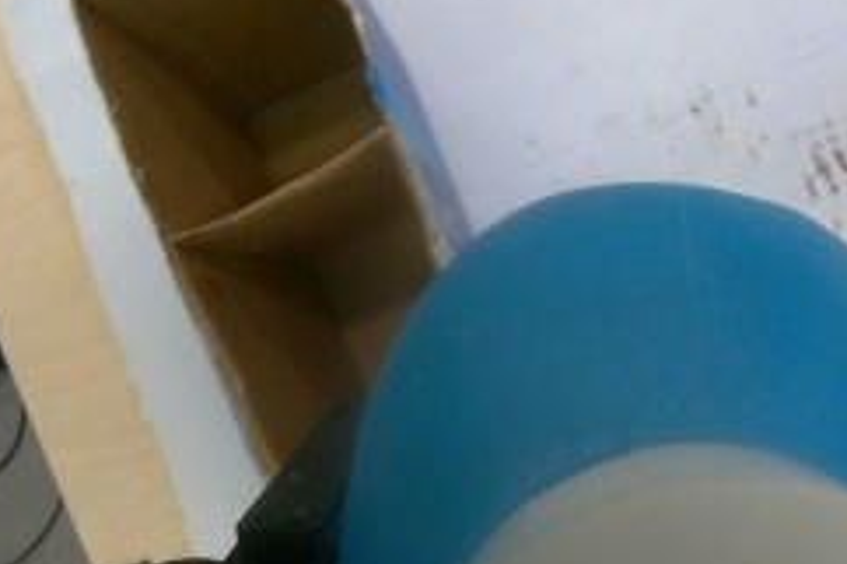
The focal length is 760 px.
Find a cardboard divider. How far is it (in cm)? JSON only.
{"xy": [225, 50], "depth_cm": 36.7}
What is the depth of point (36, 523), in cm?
118.6
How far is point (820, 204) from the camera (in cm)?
42.8
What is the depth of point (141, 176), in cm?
28.8
